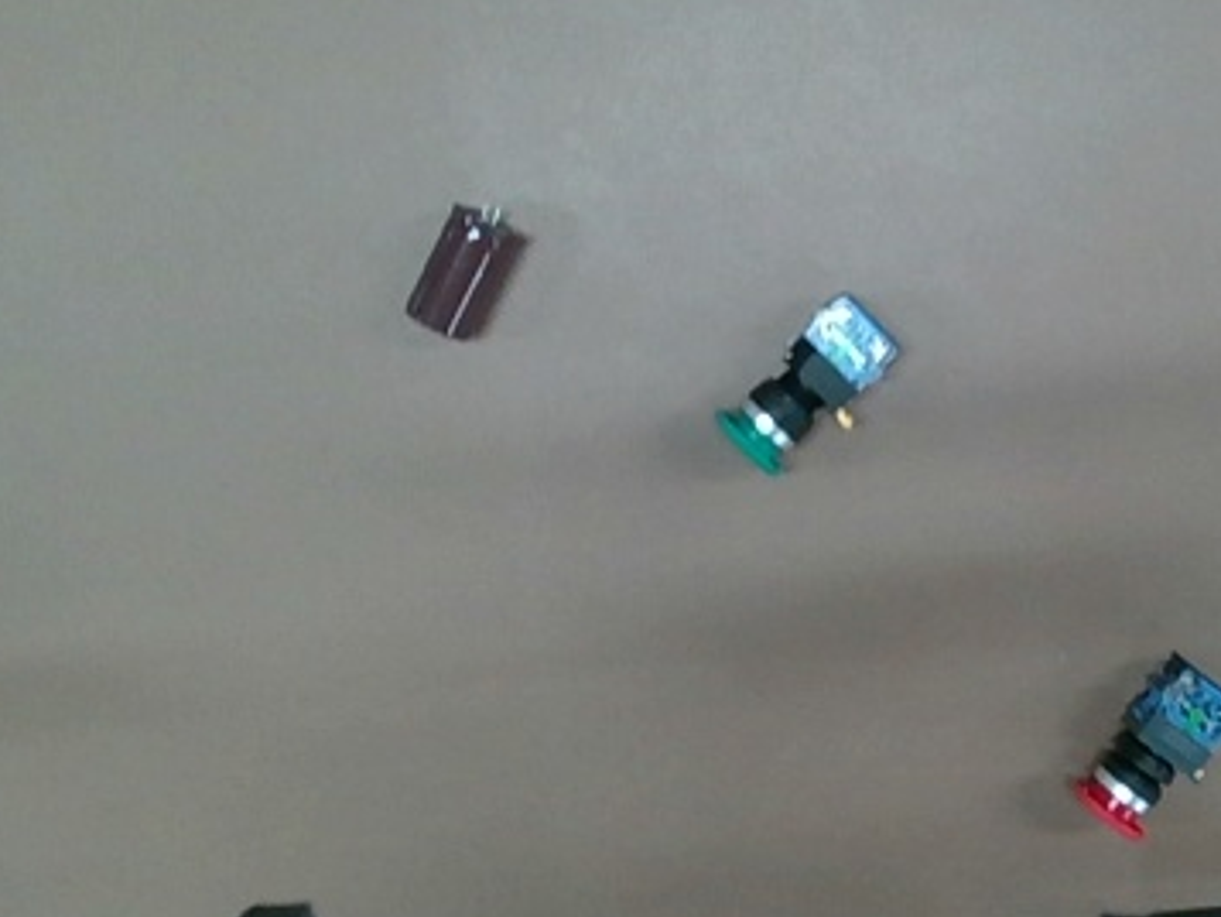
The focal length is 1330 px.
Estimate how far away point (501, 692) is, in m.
0.602
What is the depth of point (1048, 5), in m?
0.549
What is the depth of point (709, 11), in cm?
55.2
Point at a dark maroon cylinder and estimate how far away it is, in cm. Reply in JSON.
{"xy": [473, 258], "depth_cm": 54.6}
